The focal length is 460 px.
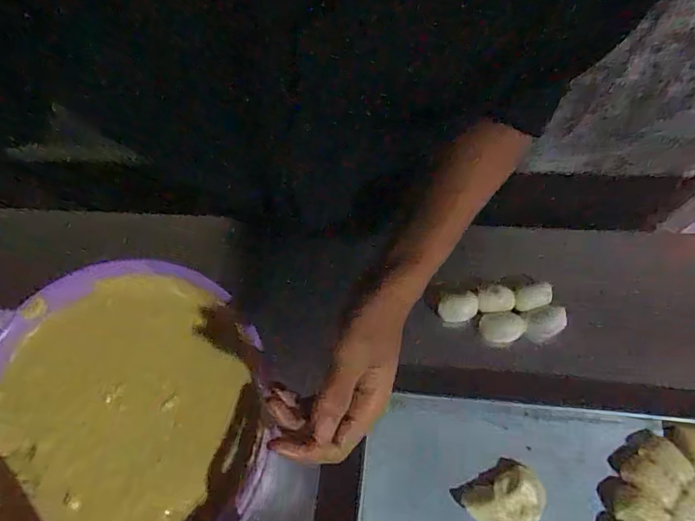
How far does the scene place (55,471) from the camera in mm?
421

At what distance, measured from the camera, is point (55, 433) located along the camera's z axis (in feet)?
1.424

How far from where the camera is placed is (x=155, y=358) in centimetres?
45.5

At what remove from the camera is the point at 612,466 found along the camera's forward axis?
1.541ft

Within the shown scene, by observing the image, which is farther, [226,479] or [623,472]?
[623,472]

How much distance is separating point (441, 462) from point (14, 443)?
429 millimetres

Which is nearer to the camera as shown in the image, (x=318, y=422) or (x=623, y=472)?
(x=318, y=422)

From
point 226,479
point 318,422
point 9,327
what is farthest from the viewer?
point 9,327

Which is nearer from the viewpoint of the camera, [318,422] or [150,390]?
[318,422]

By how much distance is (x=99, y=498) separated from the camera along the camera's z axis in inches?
16.13

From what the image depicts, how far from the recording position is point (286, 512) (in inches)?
18.85

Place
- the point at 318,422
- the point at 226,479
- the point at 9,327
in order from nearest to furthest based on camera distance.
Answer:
the point at 318,422 < the point at 226,479 < the point at 9,327

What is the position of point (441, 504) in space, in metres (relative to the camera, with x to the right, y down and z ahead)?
(0.101, 0.263, 0.501)

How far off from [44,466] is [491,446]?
438mm

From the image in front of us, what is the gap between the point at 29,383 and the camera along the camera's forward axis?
451mm

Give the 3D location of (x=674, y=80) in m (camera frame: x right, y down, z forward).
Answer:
(0.349, -0.192, 0.497)

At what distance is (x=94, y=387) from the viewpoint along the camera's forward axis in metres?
0.450

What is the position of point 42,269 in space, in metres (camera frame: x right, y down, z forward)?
(-0.288, 0.008, 0.439)

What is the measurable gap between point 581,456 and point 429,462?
15.8 centimetres

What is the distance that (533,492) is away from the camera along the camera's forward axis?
1.478ft

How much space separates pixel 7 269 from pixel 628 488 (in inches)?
24.44

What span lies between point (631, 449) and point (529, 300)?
6.97 inches

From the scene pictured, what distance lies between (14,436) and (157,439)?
5.36 inches
